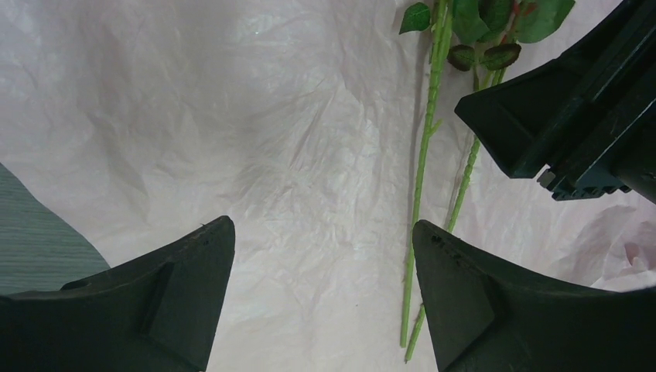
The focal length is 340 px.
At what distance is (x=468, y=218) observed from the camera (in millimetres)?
298

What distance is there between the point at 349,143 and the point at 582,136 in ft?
0.438

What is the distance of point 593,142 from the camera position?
0.153 meters

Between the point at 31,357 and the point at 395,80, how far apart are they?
23.1cm

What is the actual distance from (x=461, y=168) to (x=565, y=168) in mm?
116

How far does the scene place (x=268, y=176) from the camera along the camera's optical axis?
0.729 ft

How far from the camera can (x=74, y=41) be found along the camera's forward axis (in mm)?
153

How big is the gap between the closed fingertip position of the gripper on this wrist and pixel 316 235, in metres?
0.101

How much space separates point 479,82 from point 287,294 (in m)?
0.222

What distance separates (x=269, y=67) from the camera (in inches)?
7.87

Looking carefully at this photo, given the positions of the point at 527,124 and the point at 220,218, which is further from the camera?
the point at 527,124

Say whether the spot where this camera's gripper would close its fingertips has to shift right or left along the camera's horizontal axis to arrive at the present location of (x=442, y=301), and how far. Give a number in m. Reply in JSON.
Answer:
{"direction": "right", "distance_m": 0.040}

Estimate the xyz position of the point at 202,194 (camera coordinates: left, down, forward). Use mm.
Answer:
(80, 4, 213)

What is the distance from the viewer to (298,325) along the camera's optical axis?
10.53 inches

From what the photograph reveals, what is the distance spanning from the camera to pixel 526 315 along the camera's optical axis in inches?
2.52

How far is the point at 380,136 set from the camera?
0.244 meters

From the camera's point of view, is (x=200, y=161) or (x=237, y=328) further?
(x=237, y=328)

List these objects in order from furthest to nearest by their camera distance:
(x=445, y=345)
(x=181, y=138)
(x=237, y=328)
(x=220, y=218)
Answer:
(x=237, y=328)
(x=181, y=138)
(x=220, y=218)
(x=445, y=345)

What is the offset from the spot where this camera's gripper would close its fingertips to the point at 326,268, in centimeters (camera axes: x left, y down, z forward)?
(-0.2, 4.5, 11.2)

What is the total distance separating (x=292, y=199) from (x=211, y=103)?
3.20 inches

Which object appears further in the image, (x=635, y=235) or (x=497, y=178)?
(x=635, y=235)

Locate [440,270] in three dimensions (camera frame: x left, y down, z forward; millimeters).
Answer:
(-38, 27, 112)

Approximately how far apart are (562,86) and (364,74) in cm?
11.4

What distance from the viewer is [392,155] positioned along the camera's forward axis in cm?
25.2

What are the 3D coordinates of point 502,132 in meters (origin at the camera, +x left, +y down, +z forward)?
(-0.107, -0.034, 0.204)

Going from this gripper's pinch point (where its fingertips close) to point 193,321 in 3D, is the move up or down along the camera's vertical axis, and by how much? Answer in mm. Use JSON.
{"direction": "down", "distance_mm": 24}

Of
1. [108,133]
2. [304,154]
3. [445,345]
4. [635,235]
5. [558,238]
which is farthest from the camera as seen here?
[635,235]
